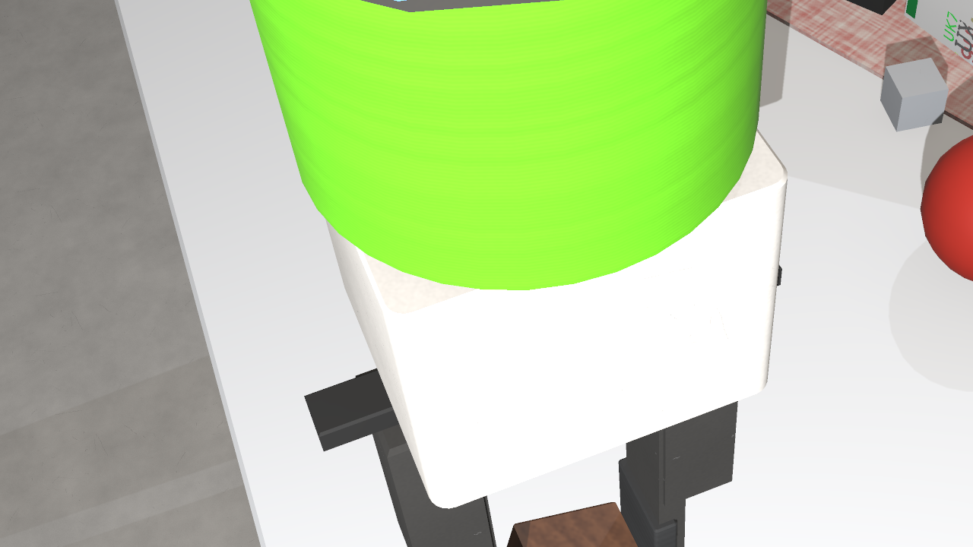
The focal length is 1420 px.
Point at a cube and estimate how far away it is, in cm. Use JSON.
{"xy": [914, 94], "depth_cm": 60.5}
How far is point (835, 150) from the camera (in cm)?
61.9
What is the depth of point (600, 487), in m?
0.525
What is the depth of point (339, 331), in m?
0.583
